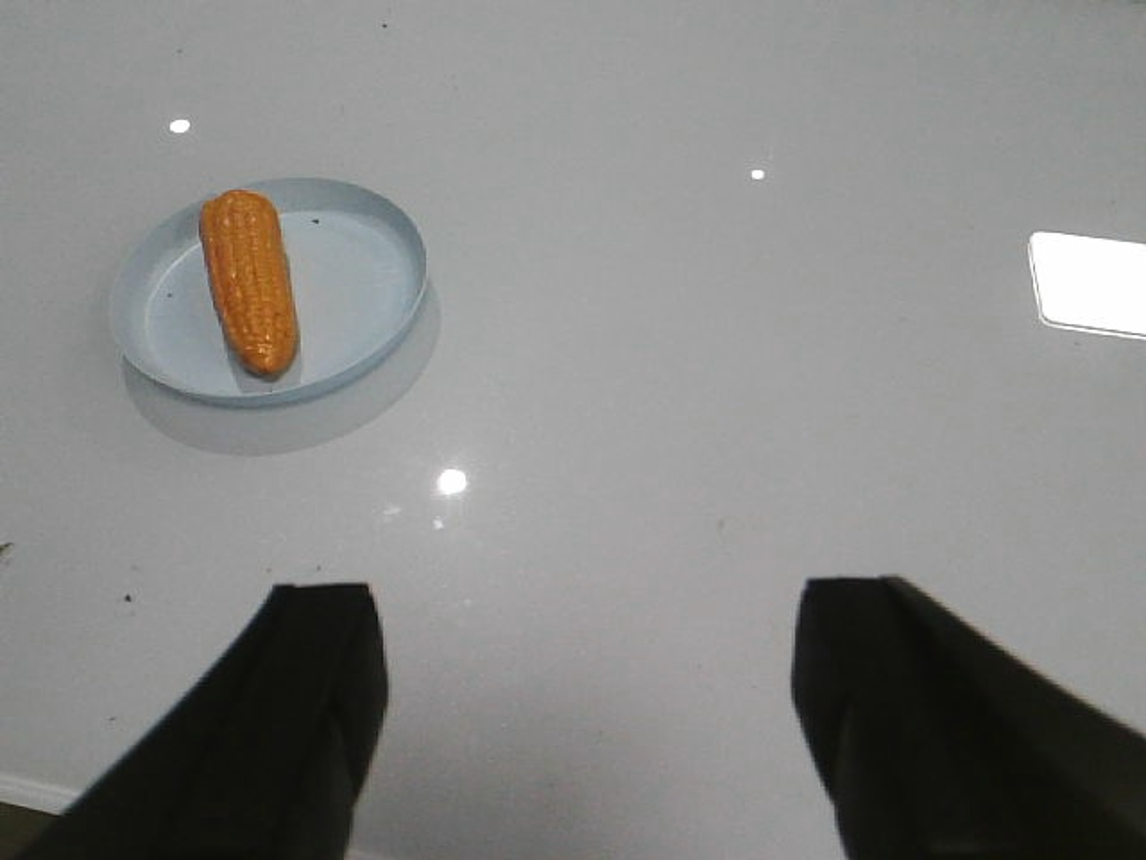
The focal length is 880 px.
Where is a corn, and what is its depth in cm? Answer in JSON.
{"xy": [240, 233], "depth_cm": 51.0}
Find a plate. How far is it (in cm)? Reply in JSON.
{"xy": [355, 251], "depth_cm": 56.2}
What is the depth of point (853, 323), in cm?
52.2
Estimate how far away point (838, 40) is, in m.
0.706
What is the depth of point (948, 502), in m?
0.449
